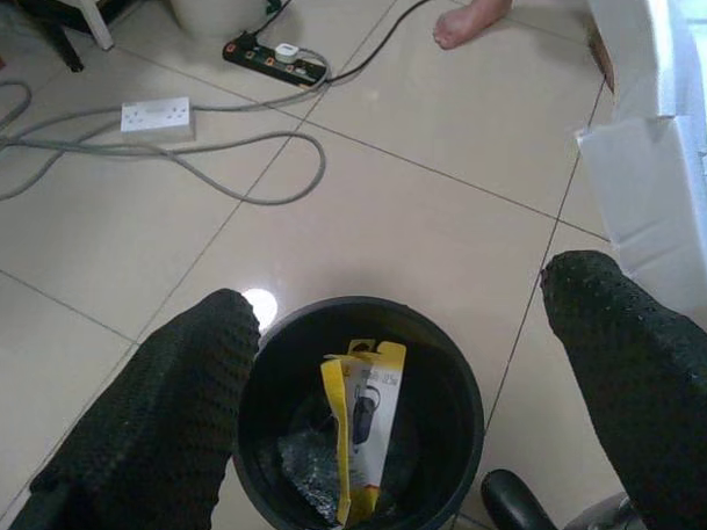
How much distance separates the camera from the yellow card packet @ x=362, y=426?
around 57.5 centimetres
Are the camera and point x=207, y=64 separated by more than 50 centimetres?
yes
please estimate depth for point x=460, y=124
around 102.1 centimetres
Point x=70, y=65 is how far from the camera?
around 104.1 centimetres
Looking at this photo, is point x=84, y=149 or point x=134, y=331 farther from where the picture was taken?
point x=84, y=149
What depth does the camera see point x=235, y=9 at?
around 105.6 centimetres
